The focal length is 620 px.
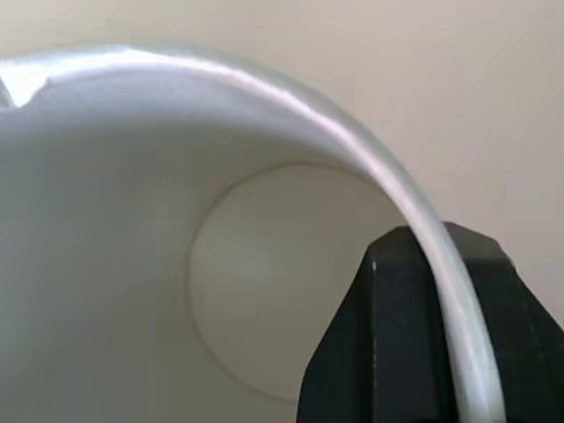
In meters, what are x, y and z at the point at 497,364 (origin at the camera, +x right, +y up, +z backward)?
(0.021, -0.015, -0.058)

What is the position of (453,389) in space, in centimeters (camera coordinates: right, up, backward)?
(1.7, -1.7, -5.8)

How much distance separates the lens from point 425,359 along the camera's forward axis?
60mm

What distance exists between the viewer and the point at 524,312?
6.3 centimetres

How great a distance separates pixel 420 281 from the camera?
0.218 feet

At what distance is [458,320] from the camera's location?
60 mm

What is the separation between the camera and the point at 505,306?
63mm

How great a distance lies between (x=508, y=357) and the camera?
59mm

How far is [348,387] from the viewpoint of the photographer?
6.0 cm

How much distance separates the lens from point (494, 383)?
0.187 ft

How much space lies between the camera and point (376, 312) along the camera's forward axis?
0.064 meters
